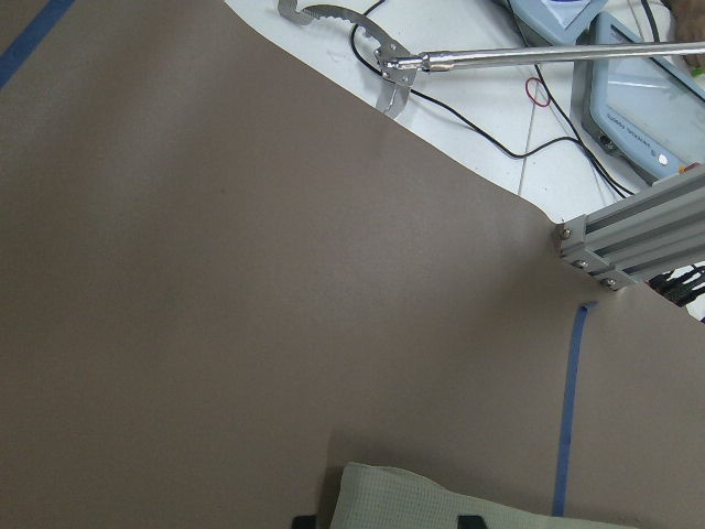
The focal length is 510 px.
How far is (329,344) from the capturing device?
0.957 feet

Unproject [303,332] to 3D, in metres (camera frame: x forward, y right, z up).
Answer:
(0.286, -0.028, -0.036)

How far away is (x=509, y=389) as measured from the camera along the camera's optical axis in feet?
1.12

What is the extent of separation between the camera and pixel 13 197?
23.8 cm

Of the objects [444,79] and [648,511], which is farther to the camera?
[444,79]

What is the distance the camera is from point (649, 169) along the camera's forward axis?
0.65 meters

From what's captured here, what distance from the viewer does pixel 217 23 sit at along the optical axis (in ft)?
1.05

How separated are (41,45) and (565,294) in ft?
1.23

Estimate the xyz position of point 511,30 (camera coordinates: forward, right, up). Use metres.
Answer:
(0.654, 0.203, 0.303)

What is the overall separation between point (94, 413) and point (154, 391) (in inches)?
1.05

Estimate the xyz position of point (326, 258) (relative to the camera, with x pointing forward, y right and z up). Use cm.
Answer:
(30.7, -1.6, 0.5)

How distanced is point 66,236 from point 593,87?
0.65 metres

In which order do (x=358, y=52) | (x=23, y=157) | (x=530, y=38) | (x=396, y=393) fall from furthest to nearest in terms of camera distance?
1. (x=530, y=38)
2. (x=358, y=52)
3. (x=396, y=393)
4. (x=23, y=157)

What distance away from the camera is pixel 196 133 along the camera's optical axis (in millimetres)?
291

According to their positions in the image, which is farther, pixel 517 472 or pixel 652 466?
pixel 652 466

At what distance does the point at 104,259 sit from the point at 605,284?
0.36 metres

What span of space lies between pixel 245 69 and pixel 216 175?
78mm

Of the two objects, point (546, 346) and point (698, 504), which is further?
point (698, 504)

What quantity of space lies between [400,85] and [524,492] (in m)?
0.37

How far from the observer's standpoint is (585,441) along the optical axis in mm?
361

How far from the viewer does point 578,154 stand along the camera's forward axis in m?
0.65

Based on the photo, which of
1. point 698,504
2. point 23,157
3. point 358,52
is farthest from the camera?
point 358,52

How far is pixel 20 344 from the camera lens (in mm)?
222
